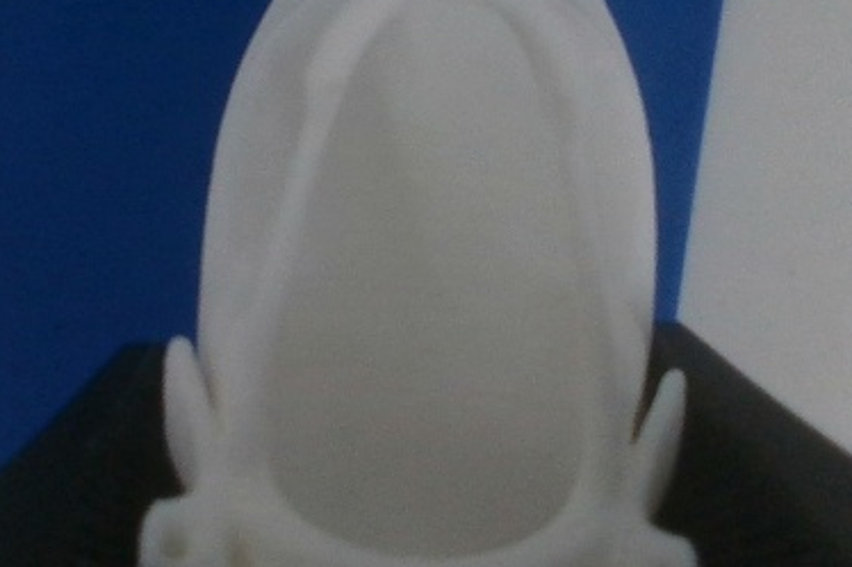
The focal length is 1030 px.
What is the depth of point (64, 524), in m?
0.085
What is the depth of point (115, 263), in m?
0.134
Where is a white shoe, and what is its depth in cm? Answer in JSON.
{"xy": [404, 411], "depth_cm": 13.5}
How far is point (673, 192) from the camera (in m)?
0.130
